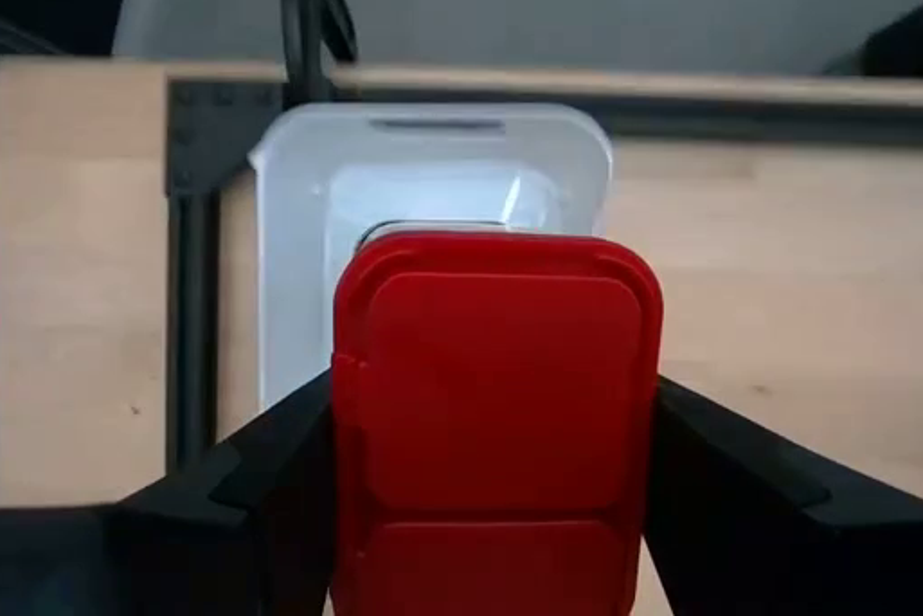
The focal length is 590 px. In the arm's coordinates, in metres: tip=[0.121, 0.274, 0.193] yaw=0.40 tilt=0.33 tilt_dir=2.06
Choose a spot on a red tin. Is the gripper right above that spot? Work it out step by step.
Red tin: pixel (495, 416)
Going straight down, the gripper lands at: (477, 399)
Offset right in the image: about 0.001 m
Offset up in the image: about 0.002 m
Image right, in the arm's axes = (cos(yaw), sin(yaw)) = (cos(0.40), sin(0.40)) = (0.921, 0.389)
Image up, in the arm's axes = (-sin(yaw), cos(yaw)) = (-0.389, 0.921)
Move = offset right * image right + offset up * image up = 0.001 * (0.921, 0.389) + 0.002 * (-0.389, 0.921) = (0.000, 0.002) m
Target = tip + move = (0.121, 0.274) + (0.000, 0.002) = (0.121, 0.276) m
Length of the move = sqrt(0.000^2 + 0.002^2) = 0.002 m
Lined up (within 0.02 m)? 0.002 < 0.02, so yes
